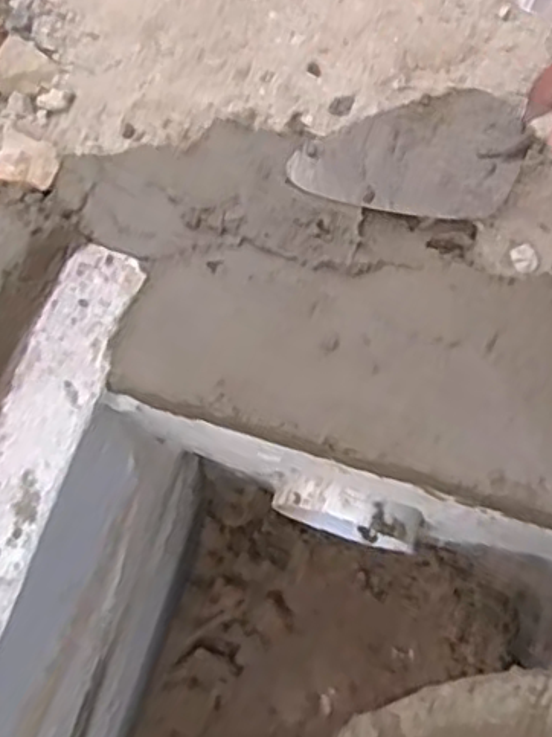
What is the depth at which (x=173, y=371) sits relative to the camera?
22.52 inches

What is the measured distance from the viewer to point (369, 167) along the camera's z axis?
58.2 cm

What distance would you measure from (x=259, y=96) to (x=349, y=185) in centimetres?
11.7

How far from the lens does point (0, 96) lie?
0.665 meters

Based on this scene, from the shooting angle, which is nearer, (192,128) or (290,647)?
(192,128)

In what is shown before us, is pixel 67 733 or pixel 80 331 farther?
pixel 67 733

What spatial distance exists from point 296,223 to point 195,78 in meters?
0.156

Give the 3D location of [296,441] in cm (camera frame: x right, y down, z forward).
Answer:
(1.4, 4.5, 55.7)

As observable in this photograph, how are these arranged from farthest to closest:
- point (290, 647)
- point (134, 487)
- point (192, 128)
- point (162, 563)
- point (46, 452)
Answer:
point (290, 647), point (162, 563), point (134, 487), point (192, 128), point (46, 452)

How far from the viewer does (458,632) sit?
0.885m

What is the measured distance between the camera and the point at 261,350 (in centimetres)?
56.5

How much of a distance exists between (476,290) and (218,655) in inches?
21.27

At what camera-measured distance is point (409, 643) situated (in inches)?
36.00

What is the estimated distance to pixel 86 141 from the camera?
64.5cm

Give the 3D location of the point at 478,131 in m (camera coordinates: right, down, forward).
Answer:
(0.138, -0.162, 0.560)

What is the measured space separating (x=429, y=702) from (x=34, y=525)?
265 mm

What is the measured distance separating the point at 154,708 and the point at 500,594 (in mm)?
362

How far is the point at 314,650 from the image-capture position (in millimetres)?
942

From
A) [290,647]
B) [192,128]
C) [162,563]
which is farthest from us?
[290,647]

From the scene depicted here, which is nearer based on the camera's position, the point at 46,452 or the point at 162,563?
the point at 46,452

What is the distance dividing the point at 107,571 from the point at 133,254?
0.825ft

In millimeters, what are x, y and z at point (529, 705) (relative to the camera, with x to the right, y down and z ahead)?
(118, 153, 409)

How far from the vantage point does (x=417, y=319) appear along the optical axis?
560 mm
